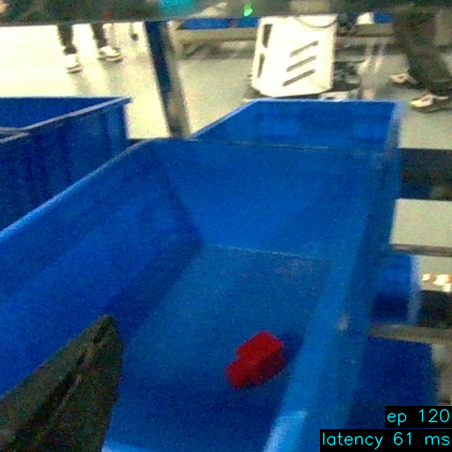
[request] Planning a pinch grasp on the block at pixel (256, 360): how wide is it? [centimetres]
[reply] 4 cm.
